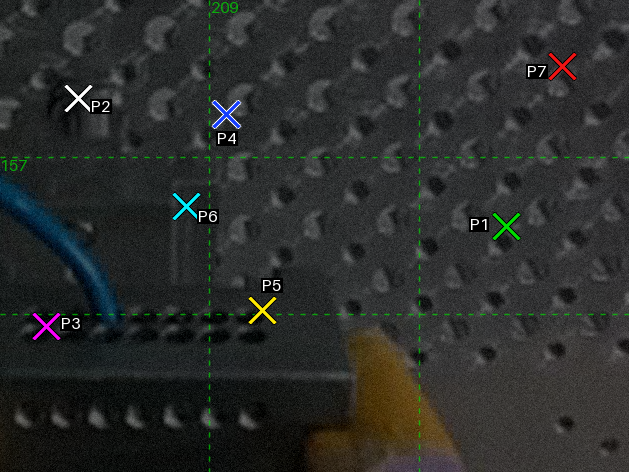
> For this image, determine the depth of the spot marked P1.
Approximately 338 mm.
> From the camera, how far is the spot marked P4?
Approximately 305 mm.
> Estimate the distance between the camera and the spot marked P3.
Approximately 121 mm.
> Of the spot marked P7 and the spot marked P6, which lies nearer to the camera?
The spot marked P6.
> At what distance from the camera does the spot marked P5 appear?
Approximately 128 mm.
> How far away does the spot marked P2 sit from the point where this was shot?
Approximately 290 mm.
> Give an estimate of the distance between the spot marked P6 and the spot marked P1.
Approximately 176 mm.
